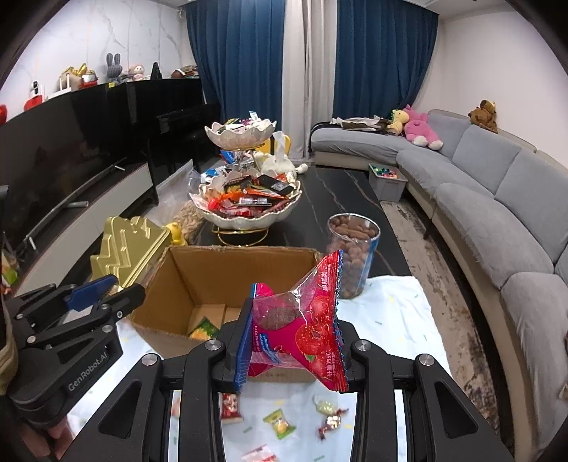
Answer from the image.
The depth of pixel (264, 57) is 1.726 meters.
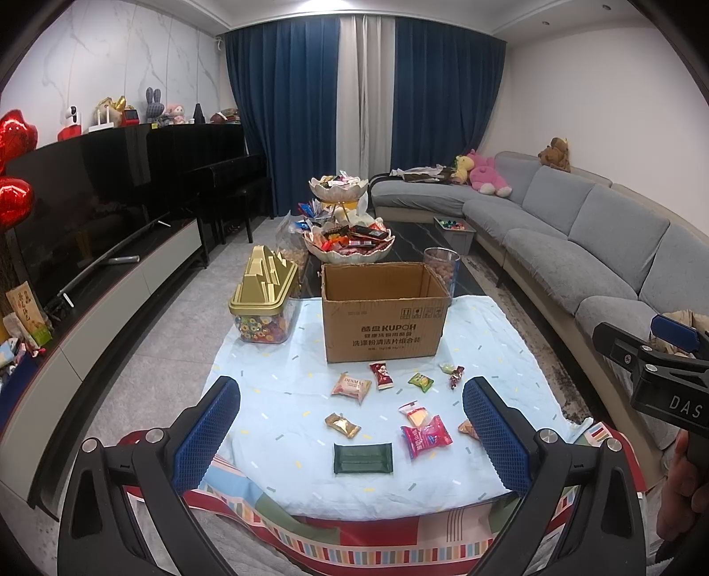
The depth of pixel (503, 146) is 2.417 meters.
